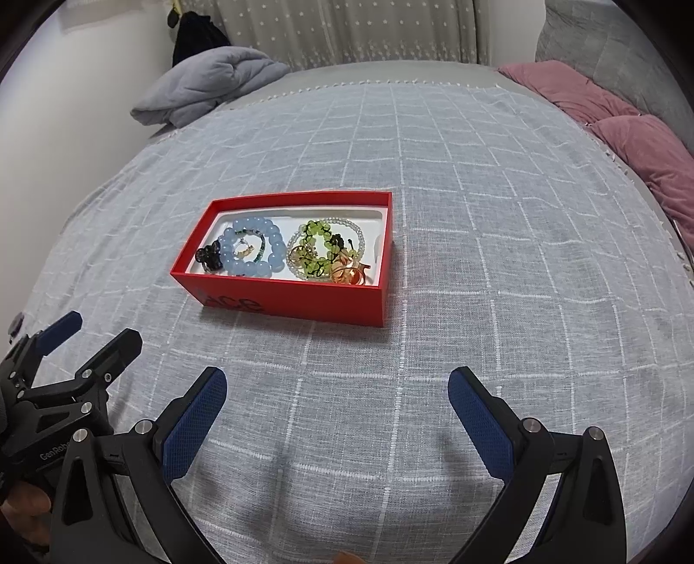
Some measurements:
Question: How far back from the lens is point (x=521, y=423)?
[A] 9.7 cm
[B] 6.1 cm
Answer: [B]

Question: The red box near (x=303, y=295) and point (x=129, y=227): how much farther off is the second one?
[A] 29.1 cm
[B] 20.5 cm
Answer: [B]

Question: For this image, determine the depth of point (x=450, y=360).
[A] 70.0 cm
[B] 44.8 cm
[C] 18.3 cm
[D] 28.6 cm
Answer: [C]

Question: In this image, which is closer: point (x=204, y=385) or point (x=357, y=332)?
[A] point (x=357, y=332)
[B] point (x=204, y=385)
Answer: [B]

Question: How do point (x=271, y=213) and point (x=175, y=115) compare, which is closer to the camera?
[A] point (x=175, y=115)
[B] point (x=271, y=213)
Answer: [B]

